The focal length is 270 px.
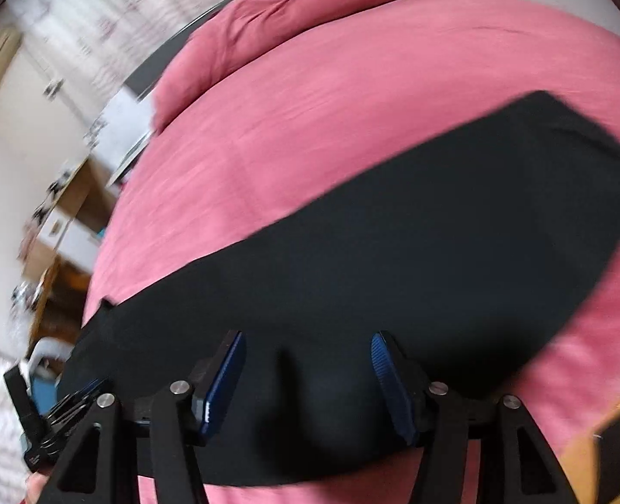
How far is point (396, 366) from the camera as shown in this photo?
0.302ft

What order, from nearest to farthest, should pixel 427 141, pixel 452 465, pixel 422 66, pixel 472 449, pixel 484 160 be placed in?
pixel 452 465 < pixel 472 449 < pixel 484 160 < pixel 427 141 < pixel 422 66

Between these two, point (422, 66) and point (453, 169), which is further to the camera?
point (422, 66)

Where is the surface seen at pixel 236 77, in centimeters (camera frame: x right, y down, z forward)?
(-25.6, -61.8, 76.1)

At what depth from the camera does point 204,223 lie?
314 millimetres

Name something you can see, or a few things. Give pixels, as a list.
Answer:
- pants [396, 266]

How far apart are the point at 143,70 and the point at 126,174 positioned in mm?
750

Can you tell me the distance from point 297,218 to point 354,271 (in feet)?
0.258

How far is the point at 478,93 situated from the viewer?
218 mm

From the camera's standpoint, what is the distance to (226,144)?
0.422 m

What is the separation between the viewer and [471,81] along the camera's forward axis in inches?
9.17

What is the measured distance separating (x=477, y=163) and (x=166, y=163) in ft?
2.147

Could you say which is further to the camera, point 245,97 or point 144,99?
point 144,99

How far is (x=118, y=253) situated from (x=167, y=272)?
0.923 feet

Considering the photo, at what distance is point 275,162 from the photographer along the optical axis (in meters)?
0.306

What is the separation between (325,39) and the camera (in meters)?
0.578

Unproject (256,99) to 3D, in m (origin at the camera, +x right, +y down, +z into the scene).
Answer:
(-0.111, -0.322, 0.486)

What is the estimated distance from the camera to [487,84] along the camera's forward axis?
0.721ft
